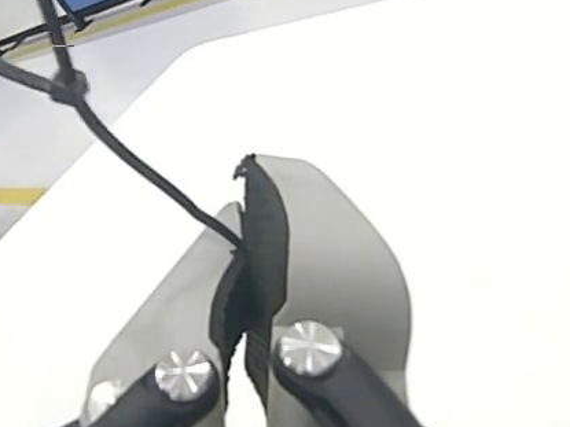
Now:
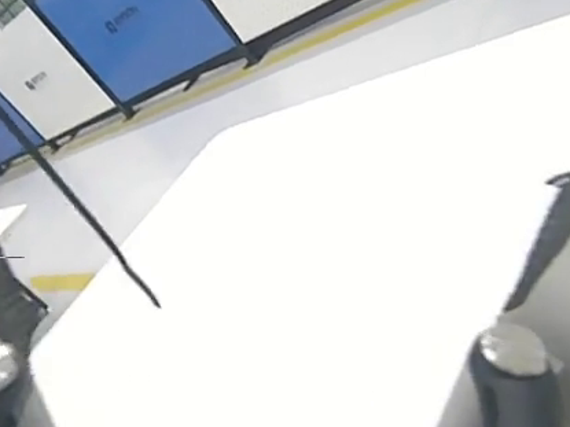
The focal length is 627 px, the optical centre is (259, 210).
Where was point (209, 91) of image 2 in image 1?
[168, 8]
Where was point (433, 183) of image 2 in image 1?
[427, 127]
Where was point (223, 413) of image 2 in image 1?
hidden
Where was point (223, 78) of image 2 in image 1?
out of view
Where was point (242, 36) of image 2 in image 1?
out of view
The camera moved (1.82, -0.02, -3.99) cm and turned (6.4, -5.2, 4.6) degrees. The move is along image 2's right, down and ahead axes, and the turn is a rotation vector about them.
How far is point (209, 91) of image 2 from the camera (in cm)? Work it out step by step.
Match in image 1: (168, 8)
Lens distortion: small
With the camera's turn undone = (168, 8) rotated by (-6.4, 5.2, -4.6) degrees = (215, 90)
Disparity in x = 215 - 209 = 6 px, too small to triangulate
Depth: about 330.1 cm
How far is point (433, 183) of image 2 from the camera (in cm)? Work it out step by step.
Match in image 1: (427, 127)
Lens distortion: small
With the camera's turn undone = (427, 127) rotated by (-6.4, 5.2, -4.6) degrees = (483, 180)
Disparity in x = 483 - 433 = 50 px
Pixels from centre = 483 - 259 = 224 px
Depth = (focal length * move right - pixels from centre * move ahead) / disparity = (627 * 1.82 - 224 * (-3.99)) / 50 = (1141.14 - (-893.76)) / 50 = 2034.9 / 50 = 40.7 cm
